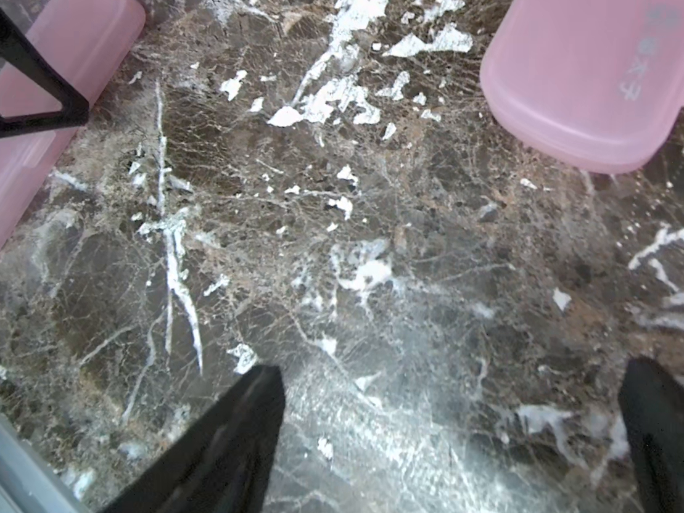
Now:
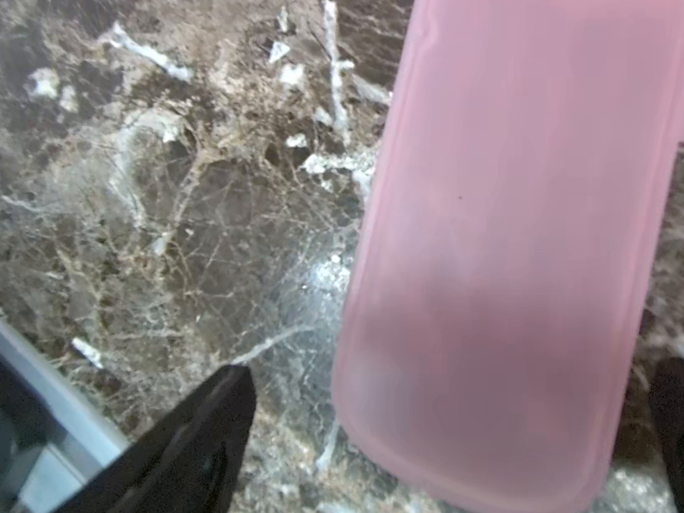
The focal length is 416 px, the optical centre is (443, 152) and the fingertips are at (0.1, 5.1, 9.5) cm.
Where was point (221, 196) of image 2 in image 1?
[92, 255]
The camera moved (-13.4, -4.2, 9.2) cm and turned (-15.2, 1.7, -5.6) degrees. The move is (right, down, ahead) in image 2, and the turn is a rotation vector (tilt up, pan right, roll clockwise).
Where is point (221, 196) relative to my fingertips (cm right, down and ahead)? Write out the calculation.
Same point in image 1: (92, 255)
Lens distortion: small
With the camera's turn undone = (92, 255) rotated by (15.2, -1.7, 5.6) degrees = (74, 109)
Disparity in x = 74 - 221 = -147 px
Pixels from centre = 74 - 443 = -369 px
Depth = (focal length * move right - pixels from centre * move ahead) / disparity = (416 * (-13.4) - (-369) * 9.2) / (-147) = (-5574.4 - (-3394.8)) / (-147) = -2179.6 / (-147) = 14.8 cm
Right of the camera ≈ -7.9 cm
Down from the camera ≈ 1.4 cm
From the fingertips = (right, down, depth) - fingertips = (-7.9, 1.4, 14.8) - (0.1, 5.1, 9.5) = (-8.0, -3.7, 5.3) cm
Between the fingers? no
